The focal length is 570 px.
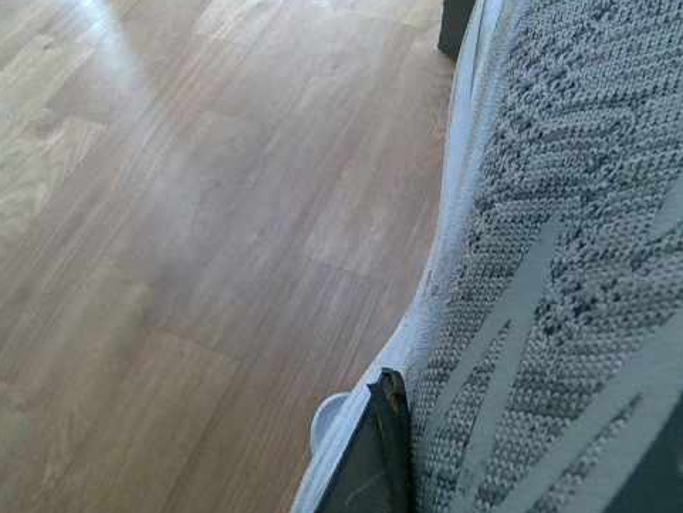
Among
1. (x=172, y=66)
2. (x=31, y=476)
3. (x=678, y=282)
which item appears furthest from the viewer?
(x=172, y=66)

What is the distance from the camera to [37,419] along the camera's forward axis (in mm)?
560

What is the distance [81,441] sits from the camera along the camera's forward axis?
545mm

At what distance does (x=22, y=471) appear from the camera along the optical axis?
53.7cm

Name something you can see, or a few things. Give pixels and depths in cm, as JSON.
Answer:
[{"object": "grey sneaker", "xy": [587, 202], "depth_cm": 7.7}]

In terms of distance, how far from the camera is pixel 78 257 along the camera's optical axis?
2.132 ft

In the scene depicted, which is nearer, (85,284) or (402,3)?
(85,284)

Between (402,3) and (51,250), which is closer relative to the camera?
(51,250)

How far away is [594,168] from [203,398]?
0.526m

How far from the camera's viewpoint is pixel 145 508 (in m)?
0.509

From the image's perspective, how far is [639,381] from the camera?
0.061 metres

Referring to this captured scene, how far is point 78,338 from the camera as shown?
23.56 inches

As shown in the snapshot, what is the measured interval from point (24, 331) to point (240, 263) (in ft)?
0.784

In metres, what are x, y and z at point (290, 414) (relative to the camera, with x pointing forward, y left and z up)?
(0.538, 0.048, -0.150)

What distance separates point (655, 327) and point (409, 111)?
689mm

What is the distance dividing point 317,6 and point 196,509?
2.296 ft

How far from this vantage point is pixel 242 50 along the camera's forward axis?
0.812m

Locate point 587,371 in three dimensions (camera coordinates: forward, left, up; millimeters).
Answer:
(66, -29, -14)
